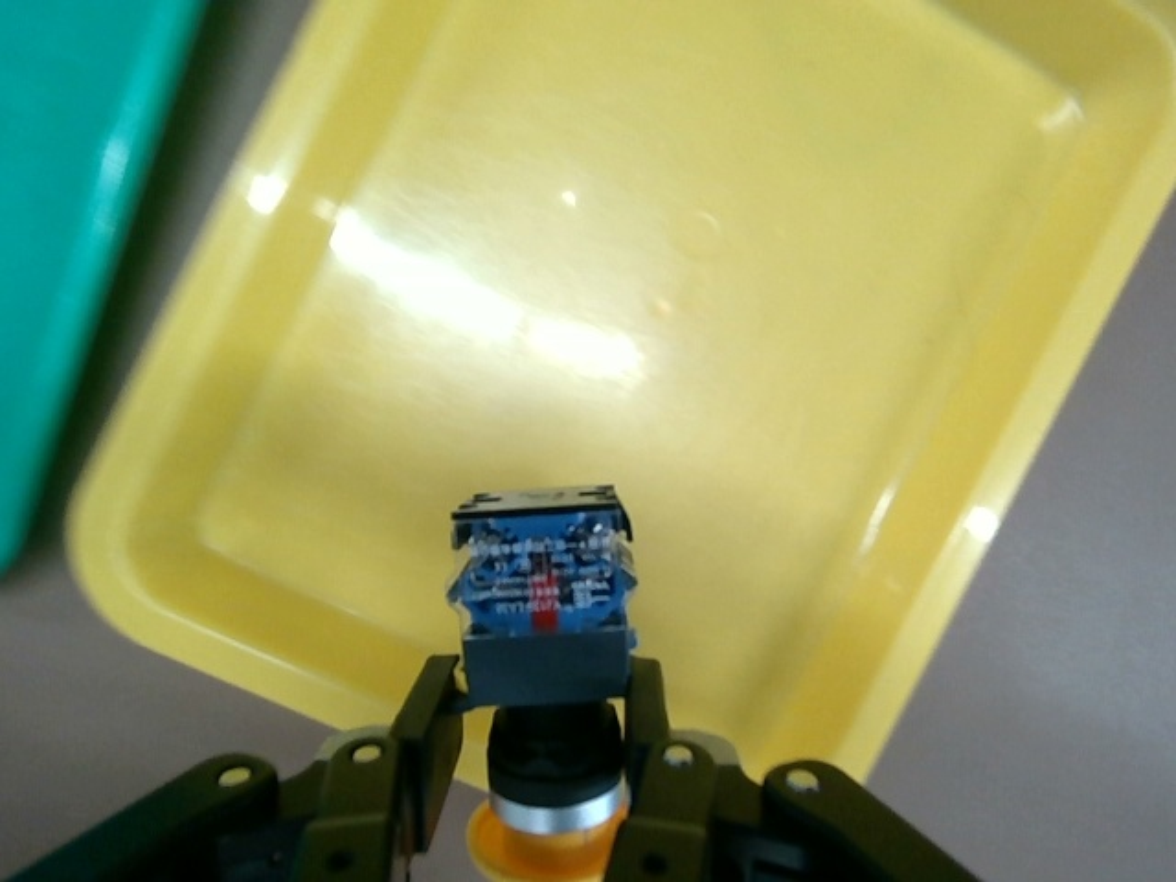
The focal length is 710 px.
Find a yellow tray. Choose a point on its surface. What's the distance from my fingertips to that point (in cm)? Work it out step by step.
Where the fingertips would meet: at (545, 703), depth: about 16.4 cm
Yellow tray: at (774, 267), depth: about 25.0 cm
Forward = object depth - fingertip depth = 25.0 - 16.4 = 8.6 cm
Right of the fingertips: about 7.5 cm
Down from the fingertips: about -12.2 cm
Straight-line distance = sqrt(forward^2 + right^2 + down^2) = sqrt(8.6^2 + 7.5^2 + (-12.2)^2) = 16.7 cm
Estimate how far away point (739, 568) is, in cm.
25.8
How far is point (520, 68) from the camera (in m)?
0.236
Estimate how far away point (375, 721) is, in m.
0.227
